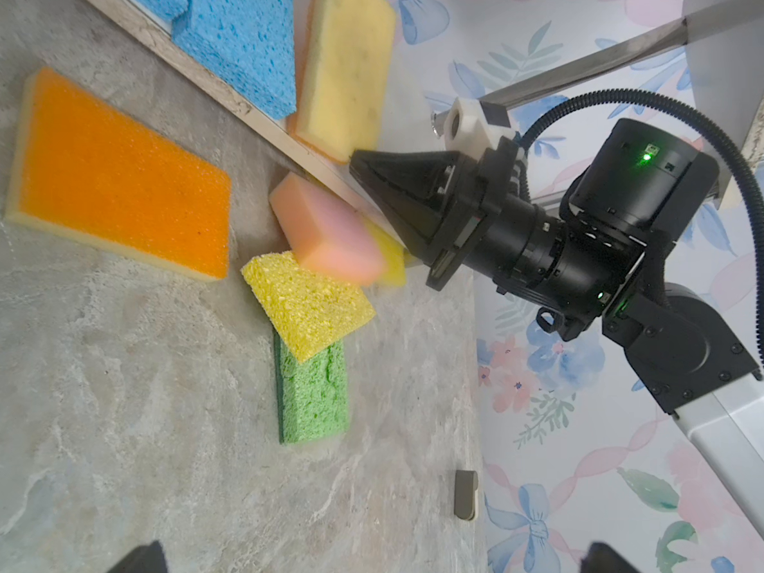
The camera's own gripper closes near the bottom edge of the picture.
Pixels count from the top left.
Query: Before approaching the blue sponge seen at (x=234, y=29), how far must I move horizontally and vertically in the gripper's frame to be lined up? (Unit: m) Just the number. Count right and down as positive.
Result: [-0.071, -0.114]
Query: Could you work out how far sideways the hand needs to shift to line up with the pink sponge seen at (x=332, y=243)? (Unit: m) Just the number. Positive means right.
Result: -0.027
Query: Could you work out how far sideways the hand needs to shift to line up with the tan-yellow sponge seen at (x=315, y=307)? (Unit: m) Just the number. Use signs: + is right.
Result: -0.040
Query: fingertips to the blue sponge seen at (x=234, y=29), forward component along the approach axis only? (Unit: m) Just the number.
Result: 0.214
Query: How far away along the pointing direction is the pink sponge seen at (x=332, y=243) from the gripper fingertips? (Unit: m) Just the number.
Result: 0.269
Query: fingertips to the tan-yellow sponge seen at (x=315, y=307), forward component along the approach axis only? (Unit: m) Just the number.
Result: 0.237
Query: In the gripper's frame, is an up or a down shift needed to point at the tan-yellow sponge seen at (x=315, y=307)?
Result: down
